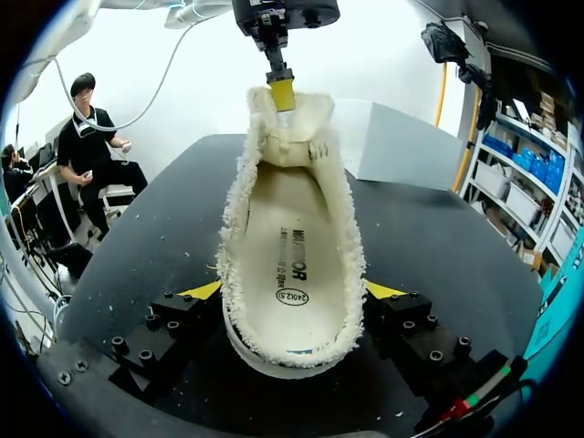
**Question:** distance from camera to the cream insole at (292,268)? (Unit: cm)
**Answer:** Approximately 11.6 cm.

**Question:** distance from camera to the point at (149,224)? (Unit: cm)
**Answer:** Approximately 16.6 cm.

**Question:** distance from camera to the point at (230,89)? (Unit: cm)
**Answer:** Approximately 113.0 cm.

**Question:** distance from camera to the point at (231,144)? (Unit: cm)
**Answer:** Approximately 45.2 cm.

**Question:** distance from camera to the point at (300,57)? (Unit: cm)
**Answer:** Approximately 108.7 cm.

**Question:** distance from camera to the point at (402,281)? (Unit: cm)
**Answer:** Approximately 13.9 cm.

